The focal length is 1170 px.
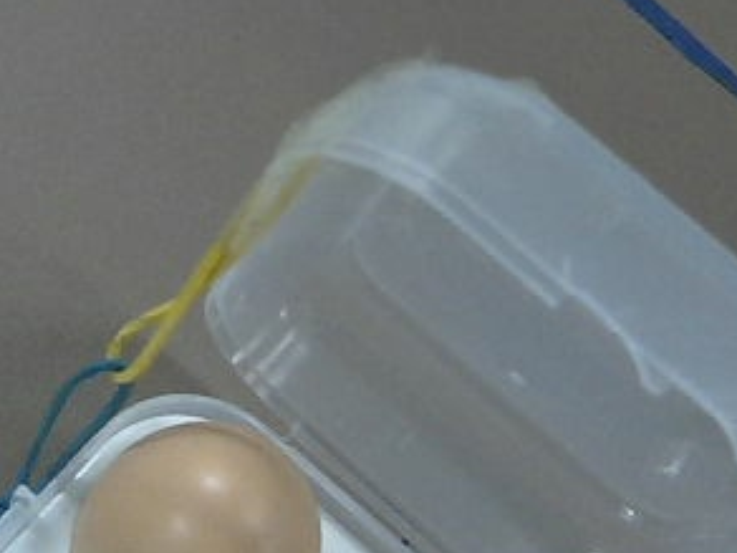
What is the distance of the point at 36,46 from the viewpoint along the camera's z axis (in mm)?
287

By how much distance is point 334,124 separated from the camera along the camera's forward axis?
15.1cm

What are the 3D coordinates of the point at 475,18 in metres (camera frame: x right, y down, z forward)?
(0.031, -0.075, 0.347)

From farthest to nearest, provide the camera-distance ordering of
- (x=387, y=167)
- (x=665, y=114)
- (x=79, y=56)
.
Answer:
(x=665, y=114) > (x=79, y=56) > (x=387, y=167)

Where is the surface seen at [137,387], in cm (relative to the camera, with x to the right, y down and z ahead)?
(-5.1, 2.5, 25.9)

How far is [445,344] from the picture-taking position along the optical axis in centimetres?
22.9

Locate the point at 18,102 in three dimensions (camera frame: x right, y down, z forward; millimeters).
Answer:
(-85, -42, 278)

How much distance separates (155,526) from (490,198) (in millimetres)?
89

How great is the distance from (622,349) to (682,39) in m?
0.255

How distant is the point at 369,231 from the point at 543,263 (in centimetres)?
7.8

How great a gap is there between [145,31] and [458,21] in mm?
95

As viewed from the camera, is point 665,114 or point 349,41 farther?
point 665,114

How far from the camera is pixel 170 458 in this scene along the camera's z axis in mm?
201

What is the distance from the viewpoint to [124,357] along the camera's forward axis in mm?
259

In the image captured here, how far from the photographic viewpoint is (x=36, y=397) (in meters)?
0.249

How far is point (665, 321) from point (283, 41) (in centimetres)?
19.5

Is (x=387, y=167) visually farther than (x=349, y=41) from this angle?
No

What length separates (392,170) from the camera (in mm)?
142

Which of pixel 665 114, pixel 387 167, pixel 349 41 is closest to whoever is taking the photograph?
pixel 387 167

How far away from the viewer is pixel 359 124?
0.148 metres

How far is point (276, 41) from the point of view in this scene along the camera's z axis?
31.6cm

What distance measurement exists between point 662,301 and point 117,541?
10.3 centimetres
